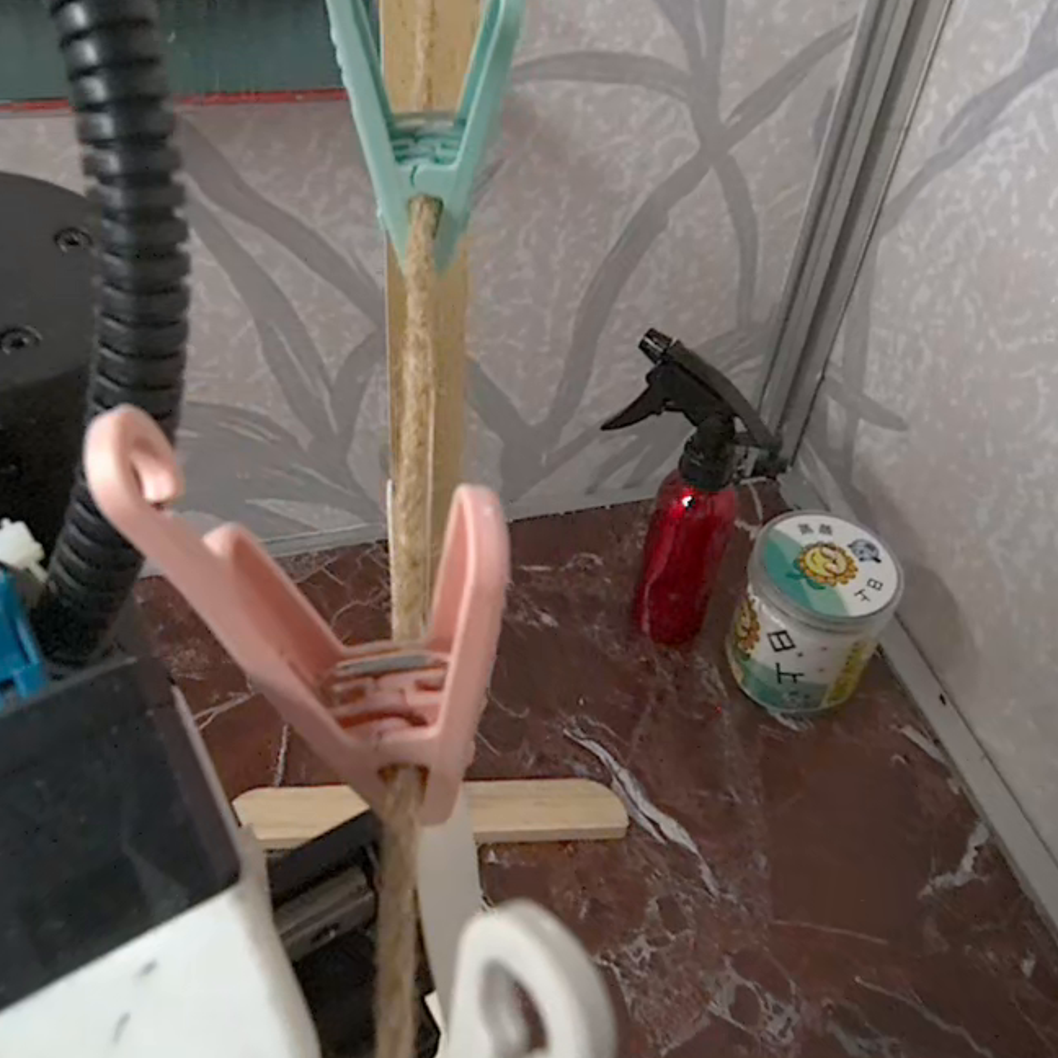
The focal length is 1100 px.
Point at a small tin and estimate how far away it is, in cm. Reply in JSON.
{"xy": [823, 588], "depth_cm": 62.4}
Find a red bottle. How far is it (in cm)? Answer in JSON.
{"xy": [693, 506], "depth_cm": 63.7}
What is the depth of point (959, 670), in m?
0.696
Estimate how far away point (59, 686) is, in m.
0.111
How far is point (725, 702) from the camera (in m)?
0.677
